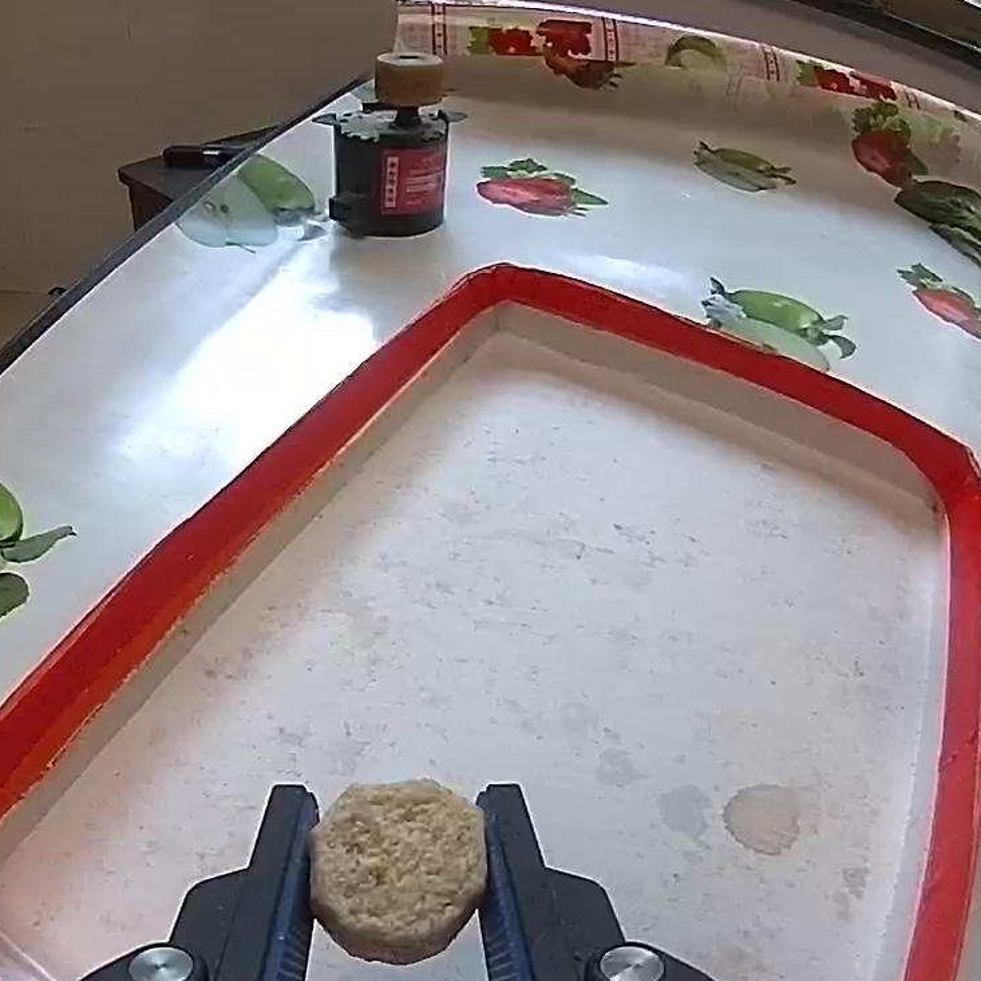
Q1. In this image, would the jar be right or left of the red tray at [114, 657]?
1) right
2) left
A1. 1

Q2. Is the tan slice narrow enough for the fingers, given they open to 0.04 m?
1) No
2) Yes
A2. 2

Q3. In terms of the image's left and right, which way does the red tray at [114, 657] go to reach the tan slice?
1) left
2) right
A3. 2

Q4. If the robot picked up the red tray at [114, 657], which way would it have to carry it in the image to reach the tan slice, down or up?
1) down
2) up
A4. 1

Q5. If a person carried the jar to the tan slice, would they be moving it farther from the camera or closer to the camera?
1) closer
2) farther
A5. 1

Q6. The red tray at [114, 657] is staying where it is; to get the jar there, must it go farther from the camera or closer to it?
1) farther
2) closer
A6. 2

